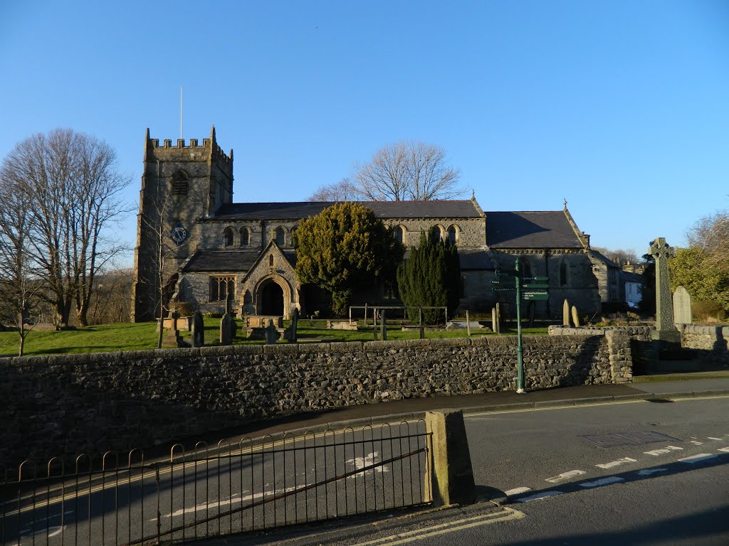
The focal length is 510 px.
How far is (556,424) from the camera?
34.8ft

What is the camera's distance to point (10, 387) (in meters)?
12.3

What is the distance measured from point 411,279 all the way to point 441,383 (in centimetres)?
1828

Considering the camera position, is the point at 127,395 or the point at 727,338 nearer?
the point at 127,395

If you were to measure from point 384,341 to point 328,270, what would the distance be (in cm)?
1939

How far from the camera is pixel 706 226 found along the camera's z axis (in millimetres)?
32281

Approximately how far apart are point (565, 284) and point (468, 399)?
93.0 feet

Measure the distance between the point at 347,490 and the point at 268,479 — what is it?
1.55 meters

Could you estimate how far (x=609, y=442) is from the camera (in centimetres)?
903

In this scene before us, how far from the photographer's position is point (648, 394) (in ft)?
43.8

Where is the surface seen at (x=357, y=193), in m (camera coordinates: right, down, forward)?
(-0.78, -9.29, 58.59)

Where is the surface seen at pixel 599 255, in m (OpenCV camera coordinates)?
(20.04, -1.49, 43.16)

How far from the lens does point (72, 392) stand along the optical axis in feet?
41.5

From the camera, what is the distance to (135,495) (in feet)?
29.1

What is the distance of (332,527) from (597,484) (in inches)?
146

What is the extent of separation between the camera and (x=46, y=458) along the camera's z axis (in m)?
12.5

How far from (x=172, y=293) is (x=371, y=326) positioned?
18.6m

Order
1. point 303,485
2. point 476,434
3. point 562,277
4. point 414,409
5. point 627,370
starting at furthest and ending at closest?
point 562,277, point 627,370, point 414,409, point 476,434, point 303,485

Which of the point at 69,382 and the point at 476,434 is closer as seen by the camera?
the point at 476,434

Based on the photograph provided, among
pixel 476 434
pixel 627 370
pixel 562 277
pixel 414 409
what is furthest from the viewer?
pixel 562 277

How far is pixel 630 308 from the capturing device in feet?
143

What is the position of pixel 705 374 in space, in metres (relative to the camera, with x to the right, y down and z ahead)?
(10.73, 3.19, 15.88)
